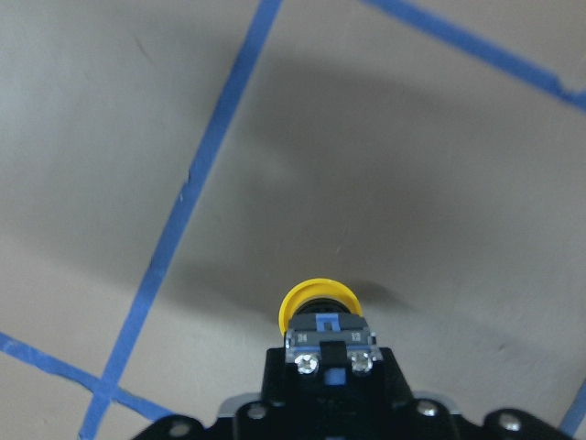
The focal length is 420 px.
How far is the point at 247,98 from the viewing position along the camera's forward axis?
0.715 feet

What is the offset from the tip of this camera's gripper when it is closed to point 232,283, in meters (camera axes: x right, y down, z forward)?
(-0.046, -0.024, 0.066)

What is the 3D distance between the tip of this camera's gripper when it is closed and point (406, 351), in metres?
0.084

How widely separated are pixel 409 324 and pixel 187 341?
0.120 meters

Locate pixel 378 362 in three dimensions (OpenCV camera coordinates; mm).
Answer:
(25, 42, 127)

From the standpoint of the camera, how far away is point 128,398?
232 millimetres

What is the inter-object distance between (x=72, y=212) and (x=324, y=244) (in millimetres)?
134

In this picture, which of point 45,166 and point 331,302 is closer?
point 331,302

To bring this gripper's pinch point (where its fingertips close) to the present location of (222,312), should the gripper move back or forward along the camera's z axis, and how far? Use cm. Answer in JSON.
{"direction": "forward", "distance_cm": 6.7}

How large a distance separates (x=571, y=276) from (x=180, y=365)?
0.702 ft

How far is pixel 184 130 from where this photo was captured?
22.0 centimetres

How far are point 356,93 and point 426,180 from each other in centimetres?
5.7

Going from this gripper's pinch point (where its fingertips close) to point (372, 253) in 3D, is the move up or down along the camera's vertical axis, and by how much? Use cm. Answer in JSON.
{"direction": "up", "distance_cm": 4.1}

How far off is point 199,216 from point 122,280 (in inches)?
2.12

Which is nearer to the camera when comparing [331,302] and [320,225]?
[331,302]

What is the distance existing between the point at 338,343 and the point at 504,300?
135mm

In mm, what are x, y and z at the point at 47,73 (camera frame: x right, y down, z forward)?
(-128, -76, 218)

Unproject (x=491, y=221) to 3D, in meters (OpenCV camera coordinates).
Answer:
(0.102, 0.000, 0.222)

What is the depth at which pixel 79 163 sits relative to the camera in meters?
0.222

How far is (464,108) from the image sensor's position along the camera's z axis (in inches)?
8.55

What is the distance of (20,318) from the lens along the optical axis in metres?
0.229

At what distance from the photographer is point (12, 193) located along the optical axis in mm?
223

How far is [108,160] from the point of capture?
22.1cm

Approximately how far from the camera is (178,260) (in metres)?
0.226
